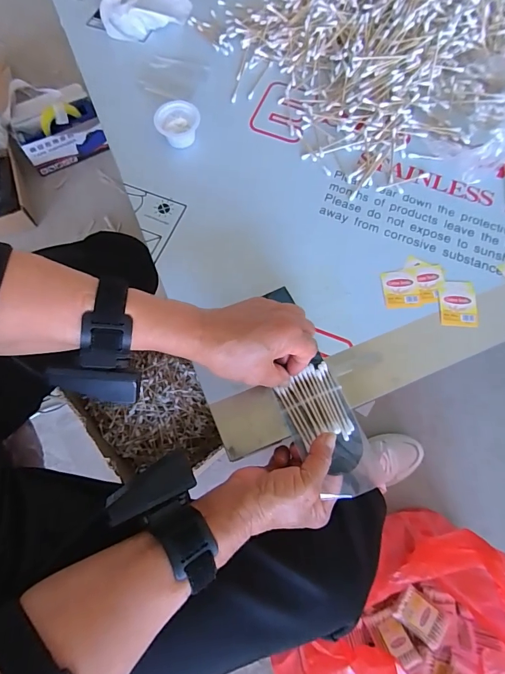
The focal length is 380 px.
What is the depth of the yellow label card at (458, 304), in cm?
41.3
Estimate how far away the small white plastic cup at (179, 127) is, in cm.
46.8
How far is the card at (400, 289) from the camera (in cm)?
41.9
